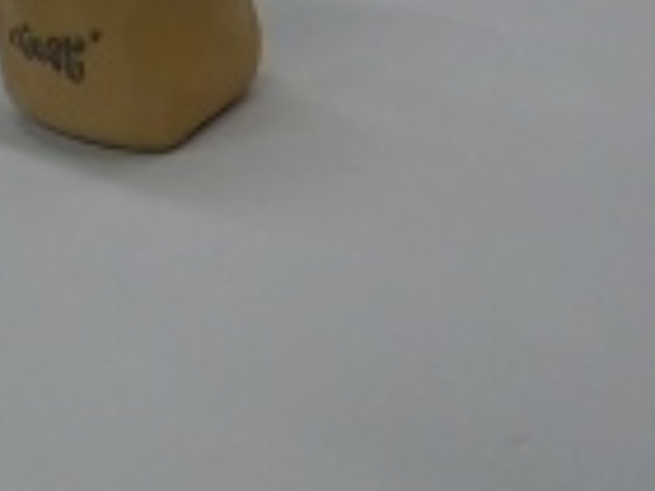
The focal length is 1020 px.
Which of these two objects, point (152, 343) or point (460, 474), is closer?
point (460, 474)

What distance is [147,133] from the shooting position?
303 millimetres

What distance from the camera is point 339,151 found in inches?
12.12

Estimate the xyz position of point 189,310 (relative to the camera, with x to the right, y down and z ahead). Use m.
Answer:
(-0.034, 0.016, 0.249)

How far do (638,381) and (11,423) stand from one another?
0.134 meters

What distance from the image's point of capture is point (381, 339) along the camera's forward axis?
239 mm

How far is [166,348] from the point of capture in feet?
0.782

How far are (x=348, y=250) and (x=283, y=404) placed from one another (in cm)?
5.8

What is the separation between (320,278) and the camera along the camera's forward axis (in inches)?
10.18

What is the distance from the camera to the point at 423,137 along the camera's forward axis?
31.2 centimetres

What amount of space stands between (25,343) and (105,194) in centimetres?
6.7

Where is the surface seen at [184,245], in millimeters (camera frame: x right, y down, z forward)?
(-38, 0, 273)

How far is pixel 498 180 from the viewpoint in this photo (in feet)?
0.958

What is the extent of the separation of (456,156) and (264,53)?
93mm

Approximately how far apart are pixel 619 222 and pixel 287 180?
8.6cm

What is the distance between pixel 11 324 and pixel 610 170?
16.2 cm

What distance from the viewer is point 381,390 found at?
22.6cm

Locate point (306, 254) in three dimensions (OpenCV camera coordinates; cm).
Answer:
(-0.6, 0.3, 26.7)

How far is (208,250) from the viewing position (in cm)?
27.0
